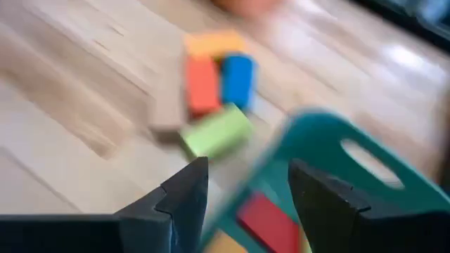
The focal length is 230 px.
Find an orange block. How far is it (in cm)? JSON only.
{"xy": [202, 71], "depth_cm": 23.1}
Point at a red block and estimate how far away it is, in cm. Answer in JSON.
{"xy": [264, 221], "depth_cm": 19.5}
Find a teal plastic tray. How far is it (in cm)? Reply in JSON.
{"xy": [316, 131], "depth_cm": 18.5}
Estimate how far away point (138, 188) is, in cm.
20.7
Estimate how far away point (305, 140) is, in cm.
19.6
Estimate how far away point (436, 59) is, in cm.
33.2
